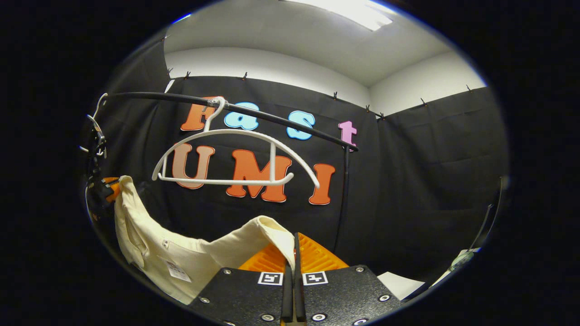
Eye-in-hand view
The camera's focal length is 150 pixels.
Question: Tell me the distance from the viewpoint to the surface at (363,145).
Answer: The camera's distance to the surface at (363,145) comes out to 115.5 centimeters.

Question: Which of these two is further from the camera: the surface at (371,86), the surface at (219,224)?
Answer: Measured from the camera, the farther of the surface at (371,86) and the surface at (219,224) is the surface at (371,86).

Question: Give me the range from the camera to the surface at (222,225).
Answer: In this image, the depth of the surface at (222,225) is roughly 76.0 centimeters.

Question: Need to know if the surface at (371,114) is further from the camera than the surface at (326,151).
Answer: yes

